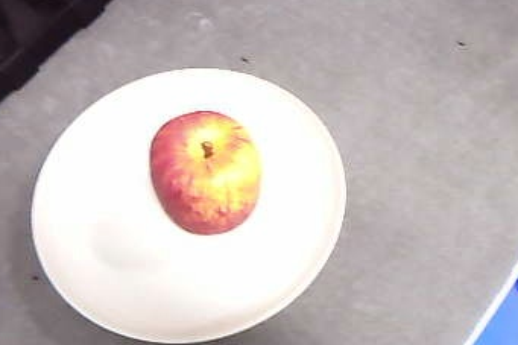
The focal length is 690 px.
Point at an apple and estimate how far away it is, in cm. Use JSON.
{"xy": [207, 172], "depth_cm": 42.4}
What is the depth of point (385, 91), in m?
0.519
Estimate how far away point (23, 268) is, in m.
0.461
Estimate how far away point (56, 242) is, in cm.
45.0
